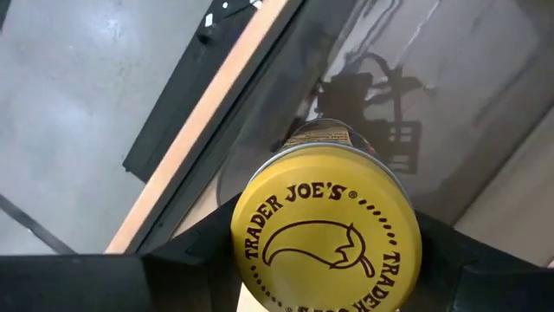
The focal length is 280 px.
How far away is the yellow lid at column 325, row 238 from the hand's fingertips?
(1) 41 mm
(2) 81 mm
1
